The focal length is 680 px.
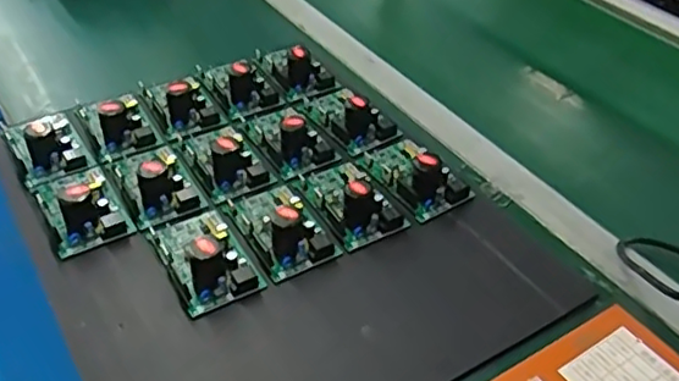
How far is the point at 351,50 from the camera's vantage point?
3.098ft

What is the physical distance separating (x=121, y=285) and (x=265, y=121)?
0.879 feet

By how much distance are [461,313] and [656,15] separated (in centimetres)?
74.9

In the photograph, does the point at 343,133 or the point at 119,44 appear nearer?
the point at 343,133

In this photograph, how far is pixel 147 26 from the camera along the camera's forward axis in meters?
1.04

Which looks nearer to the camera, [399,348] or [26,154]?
[399,348]

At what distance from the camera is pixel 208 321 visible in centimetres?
58.1

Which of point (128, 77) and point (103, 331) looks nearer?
point (103, 331)

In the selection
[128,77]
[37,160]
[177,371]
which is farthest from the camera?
[128,77]

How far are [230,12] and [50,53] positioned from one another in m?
0.26

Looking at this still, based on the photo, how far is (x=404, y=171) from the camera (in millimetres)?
726

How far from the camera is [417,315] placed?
58.4 cm

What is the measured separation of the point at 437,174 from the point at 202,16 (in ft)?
1.75

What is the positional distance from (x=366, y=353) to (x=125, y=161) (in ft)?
1.15

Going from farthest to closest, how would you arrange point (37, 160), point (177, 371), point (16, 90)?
point (16, 90)
point (37, 160)
point (177, 371)

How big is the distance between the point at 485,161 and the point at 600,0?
537 mm

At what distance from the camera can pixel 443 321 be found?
1.892 feet

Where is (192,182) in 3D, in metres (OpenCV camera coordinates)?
(-0.152, -0.008, 0.703)

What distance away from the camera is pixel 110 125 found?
2.463 feet

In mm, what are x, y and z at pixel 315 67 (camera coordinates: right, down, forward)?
(-30, -154, 852)

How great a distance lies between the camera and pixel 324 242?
63.4 centimetres

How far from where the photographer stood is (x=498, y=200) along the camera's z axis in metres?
0.71

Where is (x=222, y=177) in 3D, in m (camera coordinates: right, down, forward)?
(-0.120, -0.013, 0.703)
